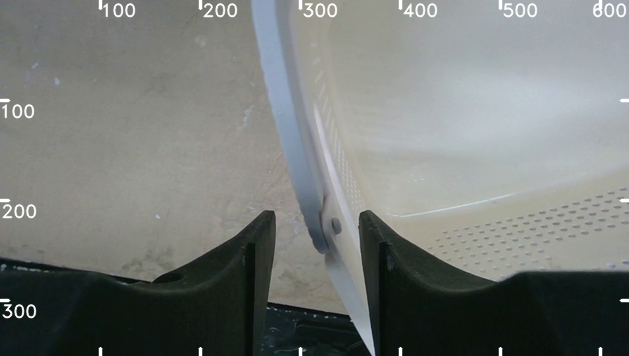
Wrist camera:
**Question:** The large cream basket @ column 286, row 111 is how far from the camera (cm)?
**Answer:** 11.7

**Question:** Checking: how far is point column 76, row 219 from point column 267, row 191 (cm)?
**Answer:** 22.9

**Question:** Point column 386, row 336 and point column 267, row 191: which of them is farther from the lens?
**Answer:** point column 267, row 191

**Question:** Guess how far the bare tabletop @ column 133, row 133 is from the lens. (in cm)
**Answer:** 32.7

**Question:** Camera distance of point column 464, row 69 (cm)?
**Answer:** 29.5

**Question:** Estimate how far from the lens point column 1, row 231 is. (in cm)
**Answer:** 37.6

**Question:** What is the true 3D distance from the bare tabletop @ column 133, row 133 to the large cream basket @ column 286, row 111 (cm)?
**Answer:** 27.8

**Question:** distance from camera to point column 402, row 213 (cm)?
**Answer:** 35.2

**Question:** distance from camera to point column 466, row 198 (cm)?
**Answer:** 34.4

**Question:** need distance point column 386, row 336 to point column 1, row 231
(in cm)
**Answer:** 49.2

